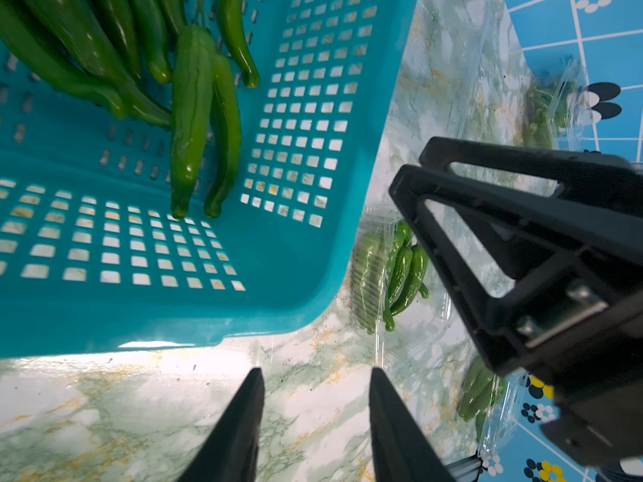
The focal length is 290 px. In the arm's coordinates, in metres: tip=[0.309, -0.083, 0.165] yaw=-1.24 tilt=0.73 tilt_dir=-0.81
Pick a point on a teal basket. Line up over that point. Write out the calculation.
Teal basket: pixel (39, 255)
Going straight down, the gripper lands at: (235, 317)
Error right in the image ≈ -0.066 m
Error up in the image ≈ 0.034 m
Image right, in the arm's axes = (cos(yaw), sin(yaw)) = (cos(-1.24), sin(-1.24)) = (0.325, -0.946)
Image up, in the arm's axes = (-sin(yaw), cos(yaw)) = (0.946, 0.325)
Move = error right × image right + error up × image up = -0.066 × (0.325, -0.946) + 0.034 × (0.946, 0.325) = (0.011, 0.073) m
New position = tip + move = (0.309, -0.083) + (0.011, 0.073) = (0.320, -0.010) m
Distance to move = √(0.011² + 0.073²) = 0.074 m
Lined up to begin with (within 0.02 m)? 0.074 ≥ 0.02, so no
